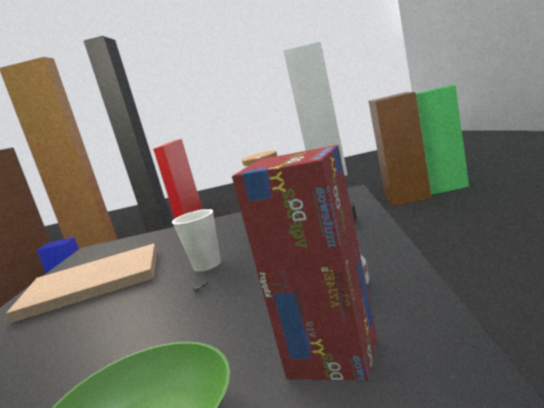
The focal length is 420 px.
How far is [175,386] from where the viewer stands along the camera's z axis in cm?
43.5

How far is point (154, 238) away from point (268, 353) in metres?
0.669

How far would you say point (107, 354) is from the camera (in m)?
0.549

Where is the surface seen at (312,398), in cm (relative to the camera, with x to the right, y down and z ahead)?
(3.6, 17.4, 37.6)

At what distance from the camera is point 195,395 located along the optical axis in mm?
413

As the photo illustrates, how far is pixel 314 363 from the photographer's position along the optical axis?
1.289 ft

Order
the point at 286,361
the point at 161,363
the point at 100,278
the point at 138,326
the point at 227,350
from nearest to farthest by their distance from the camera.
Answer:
the point at 286,361 → the point at 161,363 → the point at 227,350 → the point at 138,326 → the point at 100,278

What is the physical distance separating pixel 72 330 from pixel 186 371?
29.4 centimetres

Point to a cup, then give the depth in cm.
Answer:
[199,239], 73.5 cm

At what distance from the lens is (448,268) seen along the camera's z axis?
1856 mm

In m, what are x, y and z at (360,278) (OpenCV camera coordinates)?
(0.085, 0.072, 0.403)

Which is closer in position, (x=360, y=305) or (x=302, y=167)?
(x=302, y=167)

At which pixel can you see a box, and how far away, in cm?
(309, 263), 36.2 cm

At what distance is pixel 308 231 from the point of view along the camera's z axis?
353 millimetres

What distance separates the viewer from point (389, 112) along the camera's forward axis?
2726 millimetres

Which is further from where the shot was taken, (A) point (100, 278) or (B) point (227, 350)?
(A) point (100, 278)

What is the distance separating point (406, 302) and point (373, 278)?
0.083 meters

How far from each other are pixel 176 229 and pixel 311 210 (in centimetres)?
44.2

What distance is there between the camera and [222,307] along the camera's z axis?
0.597m
